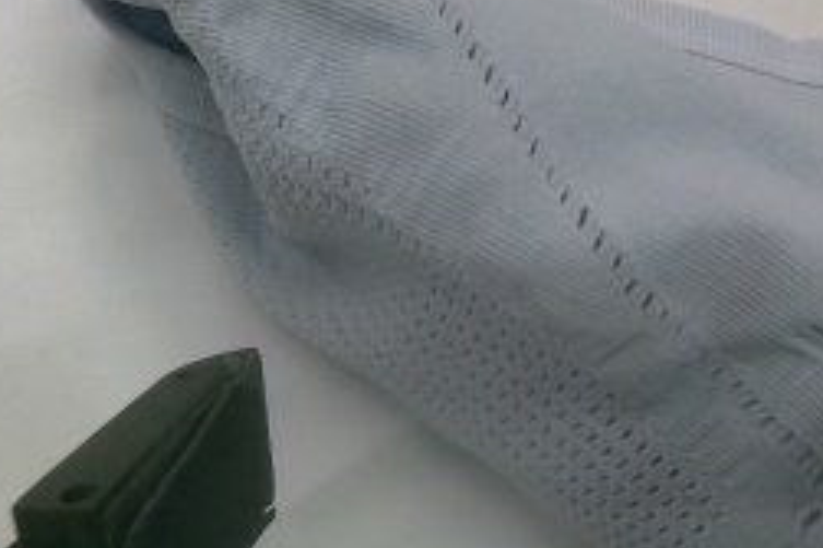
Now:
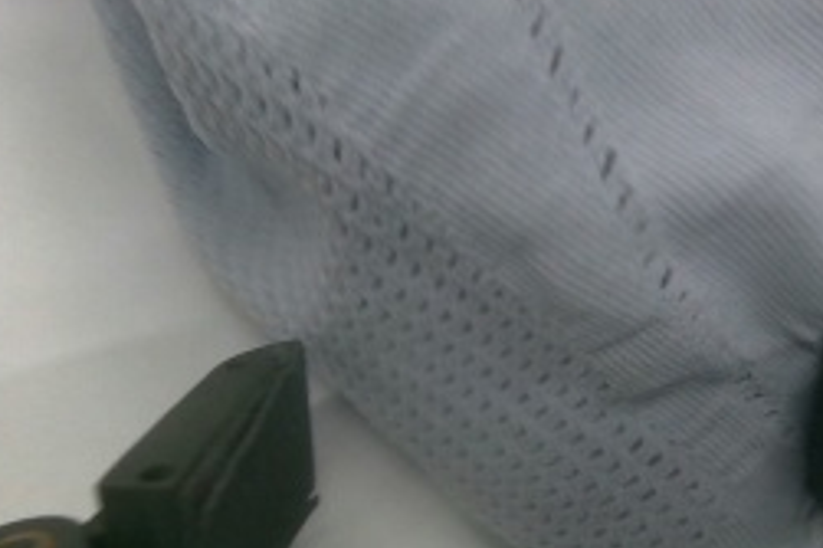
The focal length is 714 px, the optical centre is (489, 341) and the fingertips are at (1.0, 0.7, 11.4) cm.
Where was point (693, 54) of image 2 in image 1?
[636, 143]
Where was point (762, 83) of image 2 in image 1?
[695, 160]
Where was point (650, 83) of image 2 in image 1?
[608, 161]
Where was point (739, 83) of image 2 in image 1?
[677, 161]
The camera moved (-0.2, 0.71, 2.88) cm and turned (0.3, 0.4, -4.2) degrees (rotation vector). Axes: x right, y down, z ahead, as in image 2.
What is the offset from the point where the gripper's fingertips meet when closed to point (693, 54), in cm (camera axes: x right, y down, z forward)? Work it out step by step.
Same point in image 1: (636, 143)
Lens distortion: small
Without the rotation = (636, 143) rotated by (-0.3, -0.4, 4.2) degrees = (645, 158)
Shift in y = 158 - 54 = 104 px
Pixels from centre = 158 - 341 = -183 px
Depth = (focal length × move down - pixels from centre × move ahead) / shift = (714 × 0.71 - (-183) × 2.88) / 104 = (506.94 - (-527.04)) / 104 = 1033.98 / 104 = 9.9 cm
Right of the camera = (x - centre x) × depth / focal length = (693 - 489) × 9.9 / 714 = 2.8 cm
Down from the camera = (y - centre y) × depth / focal length = (54 - 341) × 9.9 / 714 = -4.0 cm
Offset = (right, down, depth) - fingertips = (2.8, -4.0, 9.9) - (1.0, 0.7, 11.4) = (1.8, -4.7, -1.5) cm
If I closed now, would that point be between the fingertips? no
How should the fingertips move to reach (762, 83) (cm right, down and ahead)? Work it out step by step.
Same point in image 1: (695, 160)
Lens distortion: small
Without the rotation = (695, 160) rotated by (-0.3, -0.4, 4.2) degrees = (702, 180)
Shift in y = 180 - 83 = 97 px
Pixels from centre = 180 - 341 = -161 px
Depth = (focal length × move down - pixels from centre × move ahead) / shift = (714 × 0.71 - (-161) × 2.88) / 97 = (506.94 - (-463.68)) / 97 = 970.62 / 97 = 10.0 cm
Right of the camera = (x - centre x) × depth / focal length = (762 - 489) × 10.0 / 714 = 3.8 cm
Down from the camera = (y - centre y) × depth / focal length = (83 - 341) × 10.0 / 714 = -3.6 cm
Offset = (right, down, depth) - fingertips = (3.8, -3.6, 10.0) - (1.0, 0.7, 11.4) = (2.8, -4.3, -1.4) cm
If I closed now, would that point be between the fingertips? no
